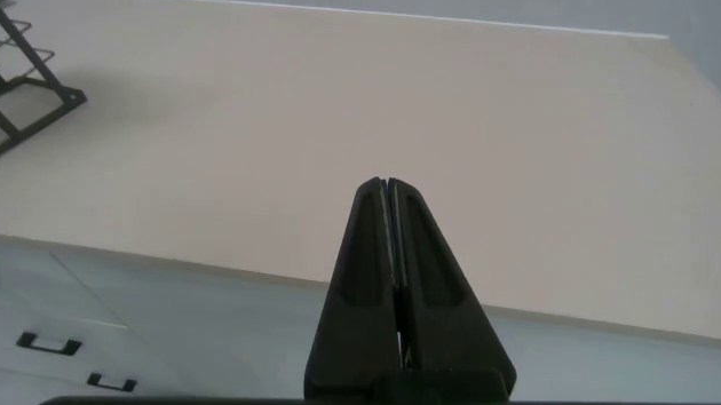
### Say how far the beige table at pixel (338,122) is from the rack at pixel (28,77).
~44.9 cm

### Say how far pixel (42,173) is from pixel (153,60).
~26.1 cm

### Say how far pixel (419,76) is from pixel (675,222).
~37.6 cm

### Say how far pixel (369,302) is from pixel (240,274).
~30.4 cm

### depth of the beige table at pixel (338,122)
~49.9 cm

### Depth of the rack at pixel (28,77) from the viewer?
~52.6 cm

